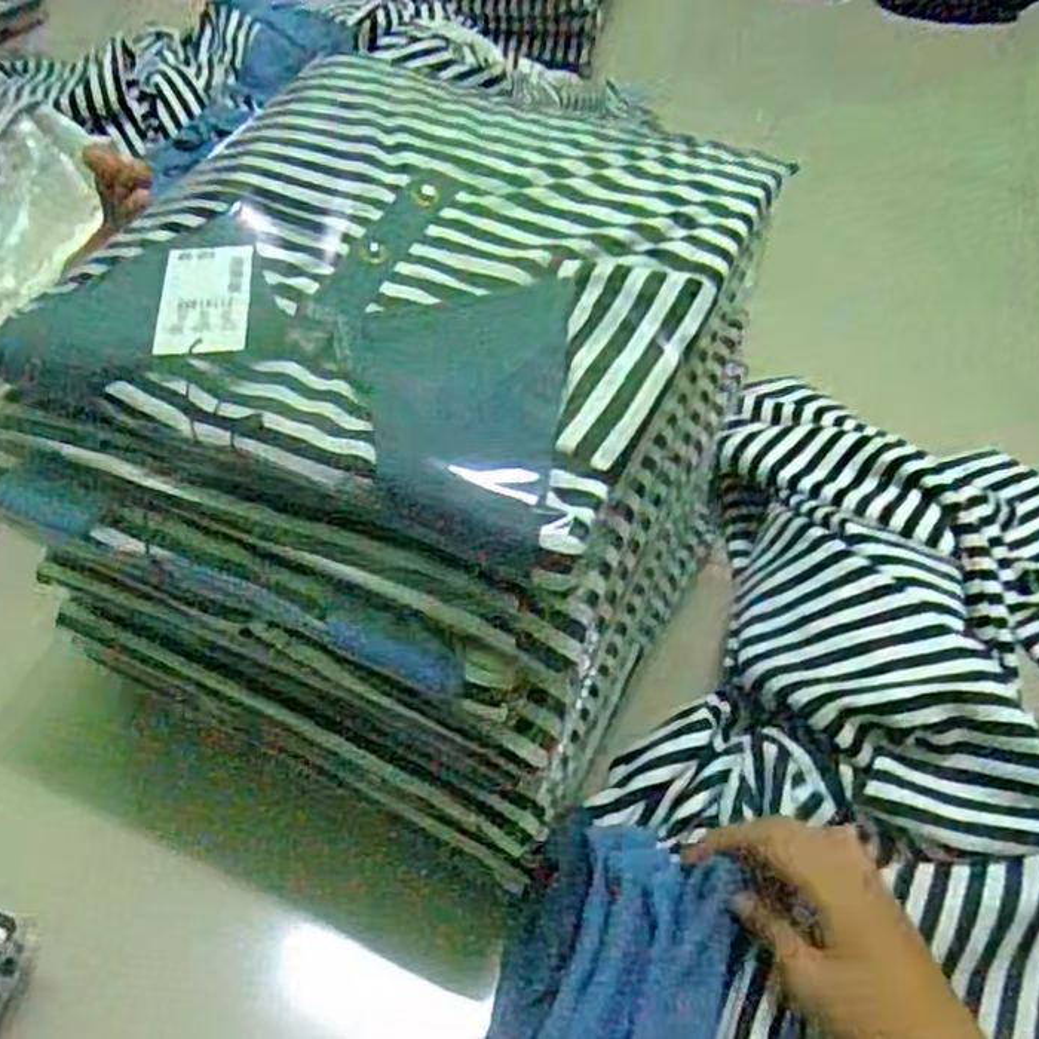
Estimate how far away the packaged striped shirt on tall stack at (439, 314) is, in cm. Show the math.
Edges: (5, 328), (623, 475)
Physical size ≈ 27.1 cm
Apparent size = √((623 − 5)² + (475 − 328)²) = 635 px
Focal length ≈ 960 px
Distance from the camera = focal length × physical size ÷ apparent size = 960 × 27.1 ÷ 635 = 41.0 cm
